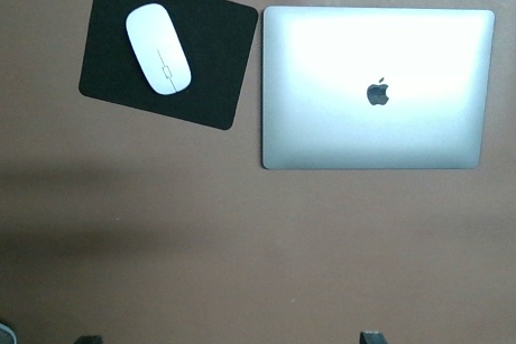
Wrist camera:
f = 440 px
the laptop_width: 0.209 m
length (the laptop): 0.302 m
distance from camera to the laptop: 0.577 m
